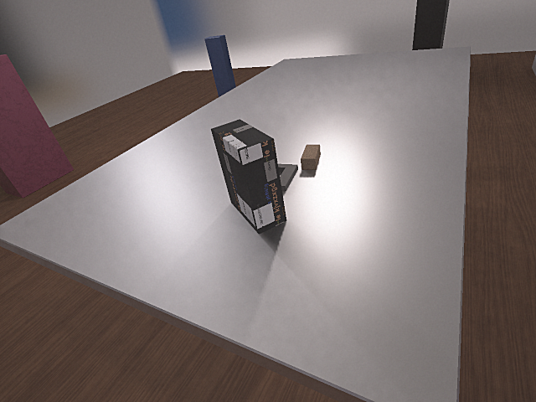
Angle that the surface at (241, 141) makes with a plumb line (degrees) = 90
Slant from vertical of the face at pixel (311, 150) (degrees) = 90
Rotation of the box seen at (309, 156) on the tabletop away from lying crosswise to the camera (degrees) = 74
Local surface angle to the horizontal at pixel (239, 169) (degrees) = 90
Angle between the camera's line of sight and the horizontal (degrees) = 34
